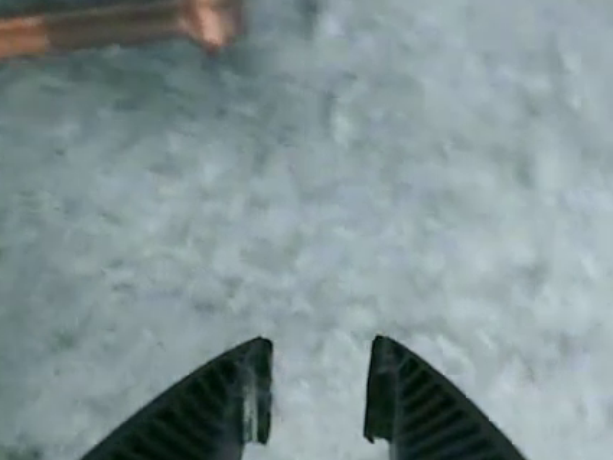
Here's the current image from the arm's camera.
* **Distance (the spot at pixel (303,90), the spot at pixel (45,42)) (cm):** 6.2
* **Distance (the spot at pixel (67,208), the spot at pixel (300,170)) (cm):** 6.2
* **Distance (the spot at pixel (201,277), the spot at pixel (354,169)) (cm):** 5.1
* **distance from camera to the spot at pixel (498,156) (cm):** 16.8
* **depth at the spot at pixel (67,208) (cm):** 17.4
